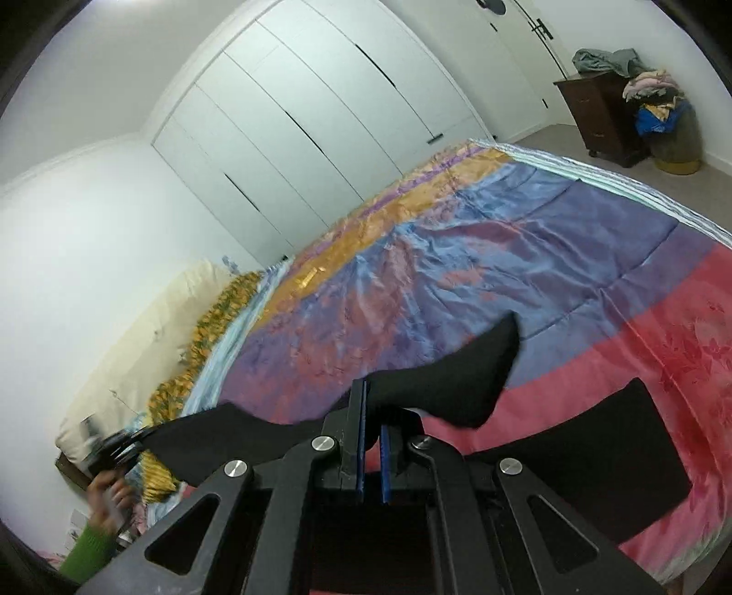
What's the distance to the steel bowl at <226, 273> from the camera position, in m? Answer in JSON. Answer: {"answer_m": null}
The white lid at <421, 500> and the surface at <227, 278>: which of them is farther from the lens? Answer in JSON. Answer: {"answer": null}
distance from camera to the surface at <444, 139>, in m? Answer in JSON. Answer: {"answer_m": 1.9}
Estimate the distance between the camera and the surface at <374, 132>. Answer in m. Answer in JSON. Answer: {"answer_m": 1.9}
